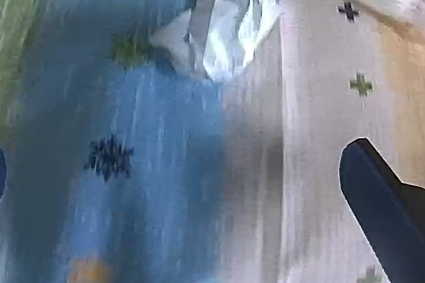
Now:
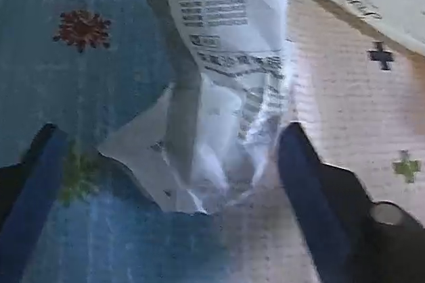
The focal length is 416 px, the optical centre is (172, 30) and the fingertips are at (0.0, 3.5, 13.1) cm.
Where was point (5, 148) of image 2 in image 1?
[87, 39]
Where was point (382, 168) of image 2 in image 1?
[341, 81]
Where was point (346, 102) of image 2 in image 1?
[317, 35]
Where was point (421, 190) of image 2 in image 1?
[372, 103]
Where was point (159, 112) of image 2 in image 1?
[188, 16]
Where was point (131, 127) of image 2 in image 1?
[170, 26]
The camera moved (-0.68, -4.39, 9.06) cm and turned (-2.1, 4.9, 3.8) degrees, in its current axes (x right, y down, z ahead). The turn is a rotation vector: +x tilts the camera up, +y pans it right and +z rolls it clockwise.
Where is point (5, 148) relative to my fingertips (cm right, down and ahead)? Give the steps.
Match in image 1: (87, 39)
Lens distortion: too large to triangulate
Depth by eye ≈ 13.8 cm
Right of the camera ≈ -6.1 cm
Down from the camera ≈ 4.3 cm
From the fingertips = (right, down, depth) - fingertips = (-6.1, 4.3, 13.8) - (0.0, 3.5, 13.1) = (-6.1, 0.8, 0.7) cm
Would the fingertips close on that exact spot? no
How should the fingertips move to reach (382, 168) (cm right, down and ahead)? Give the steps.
Match in image 1: (341, 81)
Lens distortion: too large to triangulate
Depth by eye ≈ 15.8 cm
Right of the camera ≈ 9.1 cm
Down from the camera ≈ 6.0 cm
From the fingertips = (right, down, depth) - fingertips = (9.1, 6.0, 15.8) - (0.0, 3.5, 13.1) = (9.1, 2.5, 2.7) cm
Would the fingertips close on that exact spot? no
